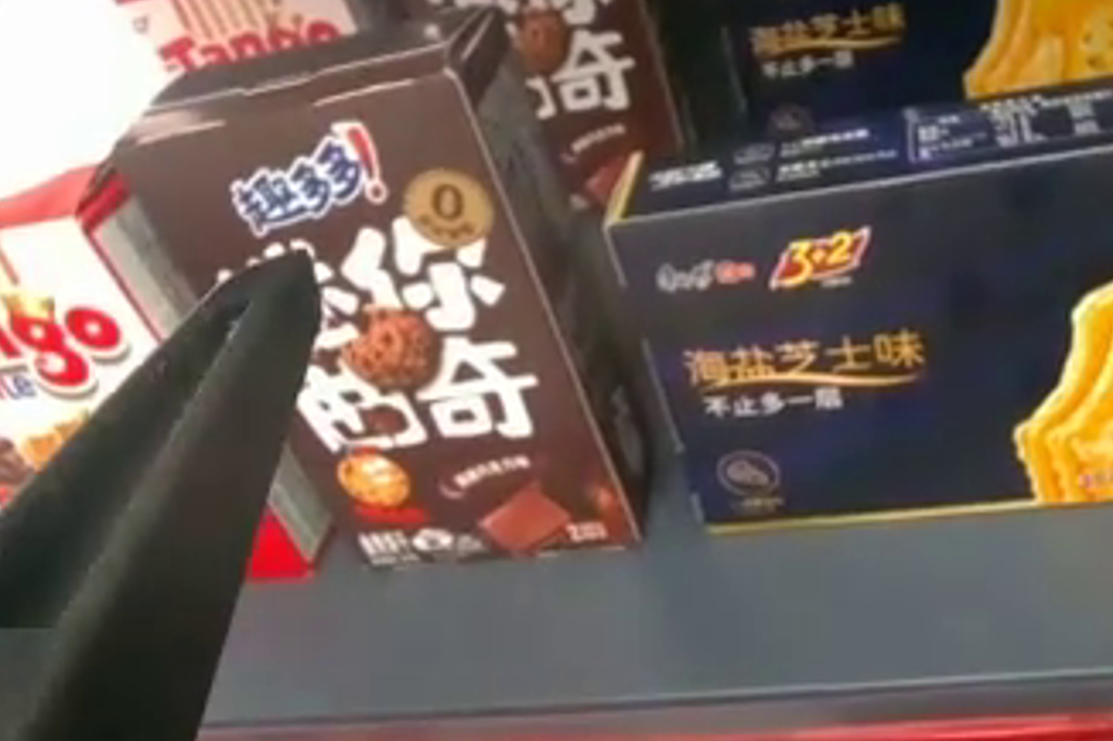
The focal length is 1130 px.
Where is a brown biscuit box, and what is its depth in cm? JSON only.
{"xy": [346, 148], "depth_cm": 24.6}
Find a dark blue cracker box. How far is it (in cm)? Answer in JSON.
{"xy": [909, 278], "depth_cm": 25.6}
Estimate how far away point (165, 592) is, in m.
0.090
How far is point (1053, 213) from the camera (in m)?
0.240
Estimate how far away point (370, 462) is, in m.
0.307
